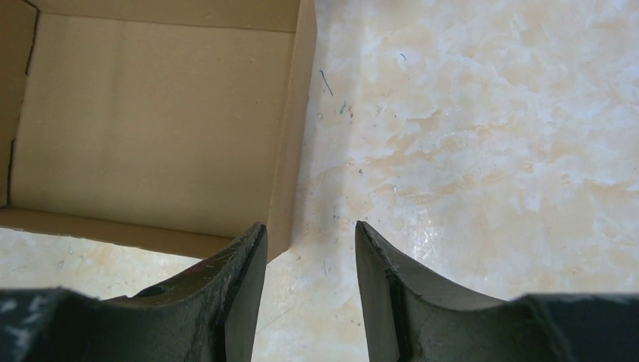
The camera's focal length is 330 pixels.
depth at the point at column 400, row 176	25.7 cm
the point at column 149, row 167 observed depth	27.3 cm
the point at column 141, row 229 observed depth	25.8 cm
the point at column 276, row 219 distance from viewpoint	21.9 cm
depth at the point at column 258, row 188	26.4 cm
camera-to-point at column 301, row 89 distance	24.6 cm
viewer distance to the point at column 407, row 149	25.8 cm
Euclidean the point at column 407, row 149–the point at column 301, row 89	9.5 cm
